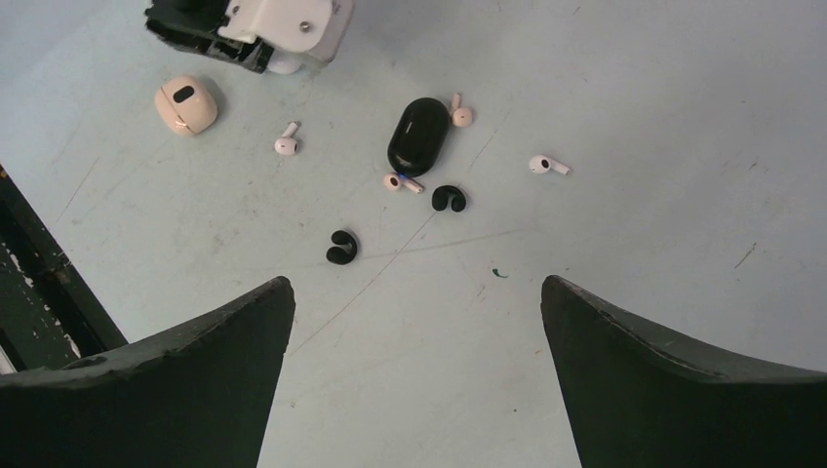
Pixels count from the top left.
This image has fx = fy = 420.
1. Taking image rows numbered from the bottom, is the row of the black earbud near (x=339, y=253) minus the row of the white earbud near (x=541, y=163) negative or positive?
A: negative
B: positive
A
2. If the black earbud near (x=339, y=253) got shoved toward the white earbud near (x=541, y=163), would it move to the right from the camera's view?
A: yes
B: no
A
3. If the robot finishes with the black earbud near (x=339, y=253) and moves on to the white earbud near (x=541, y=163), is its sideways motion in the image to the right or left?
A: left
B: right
B
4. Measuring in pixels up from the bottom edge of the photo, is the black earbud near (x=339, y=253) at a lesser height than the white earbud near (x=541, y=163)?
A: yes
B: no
A
